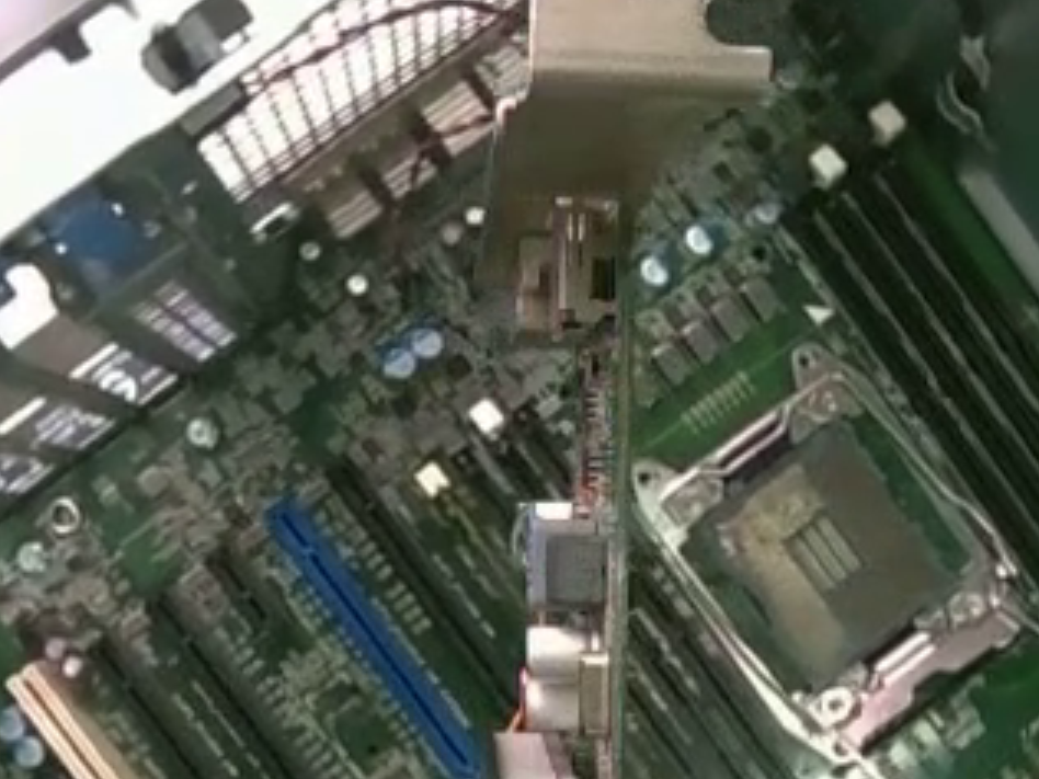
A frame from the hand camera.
Could you tell me the width of the square silver processor chip, in millimetres?
Answer:
55 millimetres
